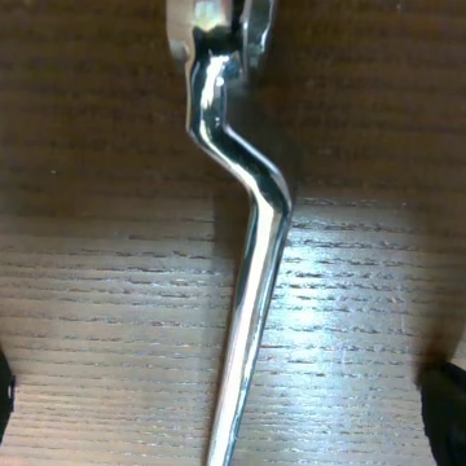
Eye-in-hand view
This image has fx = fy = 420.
What is the fingertip distance to the wrench at column 251, row 246? Tell me briefly. -> Estimated at 3.8 centimeters.
